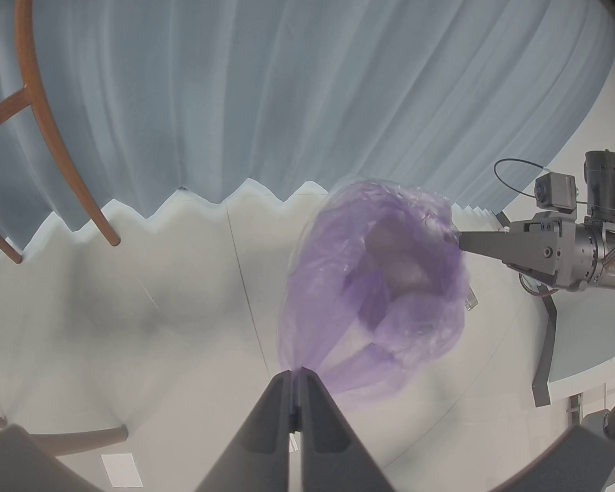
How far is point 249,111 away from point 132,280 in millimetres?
449

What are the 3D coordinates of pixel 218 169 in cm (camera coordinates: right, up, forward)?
(-19.4, 17.4, 42.0)

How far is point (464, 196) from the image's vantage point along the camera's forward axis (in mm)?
951

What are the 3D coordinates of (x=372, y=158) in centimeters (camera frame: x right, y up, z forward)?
(21.2, 28.6, 63.2)

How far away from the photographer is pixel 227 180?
1.554ft

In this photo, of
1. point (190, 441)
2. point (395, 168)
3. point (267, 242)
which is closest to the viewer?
point (190, 441)

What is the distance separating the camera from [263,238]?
527mm

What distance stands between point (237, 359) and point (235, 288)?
154mm

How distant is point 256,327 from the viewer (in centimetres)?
39.2

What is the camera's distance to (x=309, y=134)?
1.433 feet

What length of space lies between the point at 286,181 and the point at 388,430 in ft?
2.176

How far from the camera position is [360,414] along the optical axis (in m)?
0.339

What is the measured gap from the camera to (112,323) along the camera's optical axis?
28.4 cm

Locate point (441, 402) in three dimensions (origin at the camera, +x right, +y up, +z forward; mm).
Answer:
(379, -413, 406)

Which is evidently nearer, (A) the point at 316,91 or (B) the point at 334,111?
(A) the point at 316,91

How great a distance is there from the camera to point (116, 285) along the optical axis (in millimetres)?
328

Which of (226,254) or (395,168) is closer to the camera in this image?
(226,254)

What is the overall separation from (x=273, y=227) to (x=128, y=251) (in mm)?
379

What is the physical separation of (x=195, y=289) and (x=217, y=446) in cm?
31.4

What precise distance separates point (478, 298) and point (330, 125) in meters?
0.877

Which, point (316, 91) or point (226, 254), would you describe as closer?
point (316, 91)

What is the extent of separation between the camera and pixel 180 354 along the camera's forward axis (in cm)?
30.9

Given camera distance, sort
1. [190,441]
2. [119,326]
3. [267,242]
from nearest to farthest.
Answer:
[190,441] → [119,326] → [267,242]
